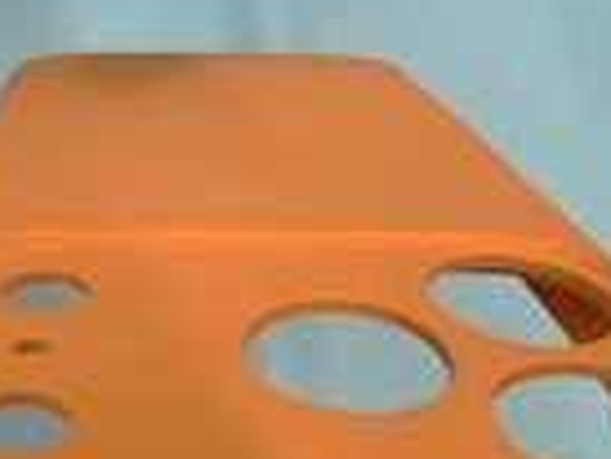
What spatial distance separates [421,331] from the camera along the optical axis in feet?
0.26

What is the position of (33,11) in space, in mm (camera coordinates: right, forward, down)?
(-82, 283, -66)

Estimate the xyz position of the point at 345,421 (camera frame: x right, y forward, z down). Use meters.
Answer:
(0.003, 0.067, 0.013)

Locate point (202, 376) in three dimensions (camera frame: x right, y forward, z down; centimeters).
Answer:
(-0.8, 7.0, 1.1)

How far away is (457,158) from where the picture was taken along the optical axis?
122mm

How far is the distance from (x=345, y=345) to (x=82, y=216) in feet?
0.52

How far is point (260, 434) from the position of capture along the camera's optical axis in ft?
0.21

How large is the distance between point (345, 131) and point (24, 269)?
64 mm

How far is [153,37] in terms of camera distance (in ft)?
0.94

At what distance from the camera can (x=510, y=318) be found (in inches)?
10.17

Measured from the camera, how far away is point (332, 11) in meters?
0.30

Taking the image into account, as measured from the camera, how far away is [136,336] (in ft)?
0.24

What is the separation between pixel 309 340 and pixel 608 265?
0.519ft

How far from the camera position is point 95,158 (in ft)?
0.38

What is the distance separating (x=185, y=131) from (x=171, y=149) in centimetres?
1.4

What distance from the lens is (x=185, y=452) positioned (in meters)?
0.06

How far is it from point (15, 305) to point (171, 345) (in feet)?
0.05

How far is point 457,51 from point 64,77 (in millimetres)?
165
